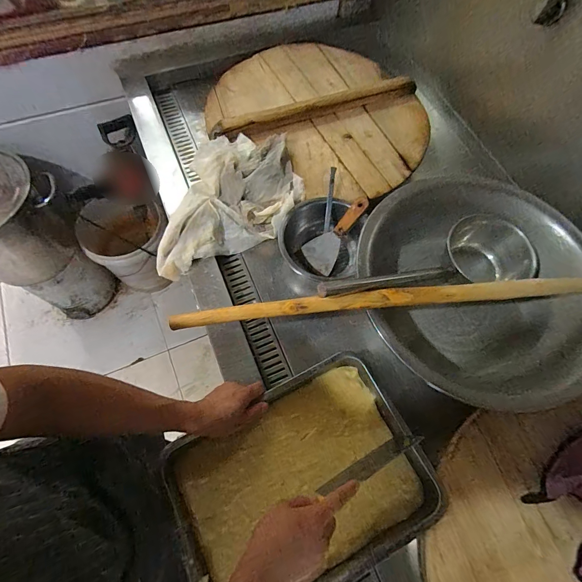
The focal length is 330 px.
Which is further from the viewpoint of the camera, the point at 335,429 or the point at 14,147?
the point at 14,147

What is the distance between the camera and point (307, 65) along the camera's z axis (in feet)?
3.073

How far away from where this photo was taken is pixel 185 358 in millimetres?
1487

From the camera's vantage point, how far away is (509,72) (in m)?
0.967

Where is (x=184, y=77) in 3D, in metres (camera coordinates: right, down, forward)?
(-0.339, -0.678, 1.064)

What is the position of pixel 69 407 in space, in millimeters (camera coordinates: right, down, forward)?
(-267, 141, 403)

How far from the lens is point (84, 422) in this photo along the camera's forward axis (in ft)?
1.360

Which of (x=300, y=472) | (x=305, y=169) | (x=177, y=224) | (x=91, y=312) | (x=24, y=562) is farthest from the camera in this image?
(x=91, y=312)

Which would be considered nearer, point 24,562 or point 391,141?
point 24,562

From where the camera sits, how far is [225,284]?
0.731 metres

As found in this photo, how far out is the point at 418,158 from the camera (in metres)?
0.820

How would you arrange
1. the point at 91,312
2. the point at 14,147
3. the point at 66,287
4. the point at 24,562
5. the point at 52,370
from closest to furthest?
the point at 24,562, the point at 52,370, the point at 14,147, the point at 66,287, the point at 91,312

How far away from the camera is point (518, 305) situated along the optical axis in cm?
73.1

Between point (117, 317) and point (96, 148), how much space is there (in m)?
0.728

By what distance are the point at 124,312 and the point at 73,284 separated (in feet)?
0.899

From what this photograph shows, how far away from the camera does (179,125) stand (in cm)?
94.6

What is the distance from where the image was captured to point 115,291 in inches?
60.21

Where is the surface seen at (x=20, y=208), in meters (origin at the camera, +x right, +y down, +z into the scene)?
(-0.773, -0.236, 0.958)

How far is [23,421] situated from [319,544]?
0.358 meters

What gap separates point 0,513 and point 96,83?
115.6cm

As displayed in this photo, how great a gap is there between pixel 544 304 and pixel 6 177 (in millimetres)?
1471

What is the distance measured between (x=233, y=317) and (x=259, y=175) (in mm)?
378

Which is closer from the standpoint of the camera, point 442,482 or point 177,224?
point 442,482
